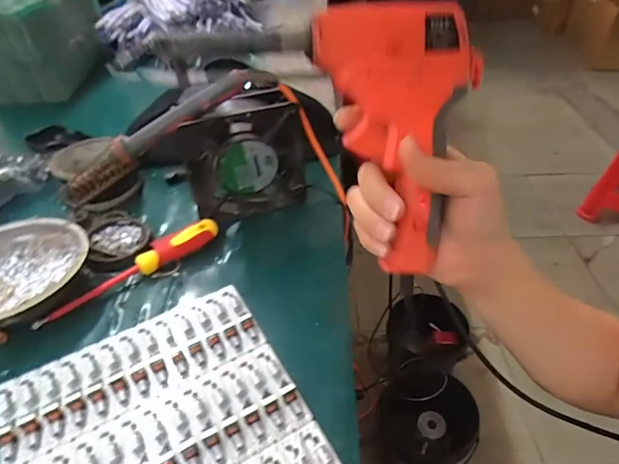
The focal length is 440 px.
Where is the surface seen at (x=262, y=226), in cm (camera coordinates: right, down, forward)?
(-4.9, -0.4, 47.4)

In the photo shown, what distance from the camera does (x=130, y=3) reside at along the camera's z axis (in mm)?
1076

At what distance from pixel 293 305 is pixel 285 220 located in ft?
0.39

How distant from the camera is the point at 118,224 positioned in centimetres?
47.5

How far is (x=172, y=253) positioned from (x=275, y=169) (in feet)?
0.44

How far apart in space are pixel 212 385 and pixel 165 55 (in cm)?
22.9

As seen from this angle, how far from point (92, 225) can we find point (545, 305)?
44.2 centimetres

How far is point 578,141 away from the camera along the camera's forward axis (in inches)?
62.95

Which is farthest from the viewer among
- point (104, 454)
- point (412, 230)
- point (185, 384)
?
point (185, 384)

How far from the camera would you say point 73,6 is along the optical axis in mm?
814

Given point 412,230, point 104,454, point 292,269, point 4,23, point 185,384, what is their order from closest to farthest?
point 412,230 < point 104,454 < point 185,384 < point 292,269 < point 4,23

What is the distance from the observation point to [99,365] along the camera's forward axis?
346mm

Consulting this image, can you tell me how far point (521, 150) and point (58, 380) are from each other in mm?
1632

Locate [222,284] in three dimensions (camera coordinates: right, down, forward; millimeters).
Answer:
(-81, 50, 413)

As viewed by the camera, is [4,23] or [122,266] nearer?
[122,266]

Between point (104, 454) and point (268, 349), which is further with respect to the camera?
point (268, 349)

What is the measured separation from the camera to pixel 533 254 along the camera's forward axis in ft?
4.45

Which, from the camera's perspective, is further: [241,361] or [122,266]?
[122,266]

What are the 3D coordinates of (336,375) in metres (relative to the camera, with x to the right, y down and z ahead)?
(0.022, 0.114, 0.339)

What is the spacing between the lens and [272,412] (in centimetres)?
30.9

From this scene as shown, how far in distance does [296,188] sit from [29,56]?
1.765ft

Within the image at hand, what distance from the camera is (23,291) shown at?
393 mm

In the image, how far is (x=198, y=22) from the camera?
0.99 meters
